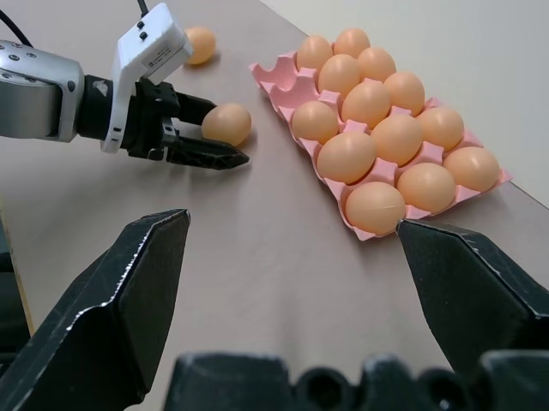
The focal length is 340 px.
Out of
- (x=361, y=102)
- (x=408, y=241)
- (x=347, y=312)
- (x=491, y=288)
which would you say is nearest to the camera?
(x=491, y=288)

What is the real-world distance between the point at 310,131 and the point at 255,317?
0.512 feet

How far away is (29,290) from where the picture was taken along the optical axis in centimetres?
25.0

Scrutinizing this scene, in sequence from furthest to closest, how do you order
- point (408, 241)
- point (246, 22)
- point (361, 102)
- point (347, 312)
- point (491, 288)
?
point (246, 22) > point (361, 102) > point (347, 312) > point (408, 241) > point (491, 288)

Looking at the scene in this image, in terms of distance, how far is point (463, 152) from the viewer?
10.19 inches

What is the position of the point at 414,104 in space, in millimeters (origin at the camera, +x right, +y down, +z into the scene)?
(128, -90, 299)

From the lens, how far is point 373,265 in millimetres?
255

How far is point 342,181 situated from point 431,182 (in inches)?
2.50

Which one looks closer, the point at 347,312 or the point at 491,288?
the point at 491,288

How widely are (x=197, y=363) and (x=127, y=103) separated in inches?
9.55

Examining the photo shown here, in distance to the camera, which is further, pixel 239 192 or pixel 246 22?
pixel 246 22

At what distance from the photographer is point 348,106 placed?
0.30 metres

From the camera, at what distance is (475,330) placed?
2.68 inches

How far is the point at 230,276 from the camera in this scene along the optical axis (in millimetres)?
250

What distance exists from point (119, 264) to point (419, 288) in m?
0.07

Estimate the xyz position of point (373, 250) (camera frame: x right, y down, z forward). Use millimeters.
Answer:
(80, 34, 262)

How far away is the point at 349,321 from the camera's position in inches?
8.96

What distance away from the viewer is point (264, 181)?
0.31 meters

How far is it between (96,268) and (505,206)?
1.041 ft

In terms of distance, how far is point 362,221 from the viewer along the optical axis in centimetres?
23.9

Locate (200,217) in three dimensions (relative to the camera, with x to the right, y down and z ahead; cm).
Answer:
(-5.9, 1.0, 28.4)

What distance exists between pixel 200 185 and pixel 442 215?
208 mm

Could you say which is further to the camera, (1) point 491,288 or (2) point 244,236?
(2) point 244,236
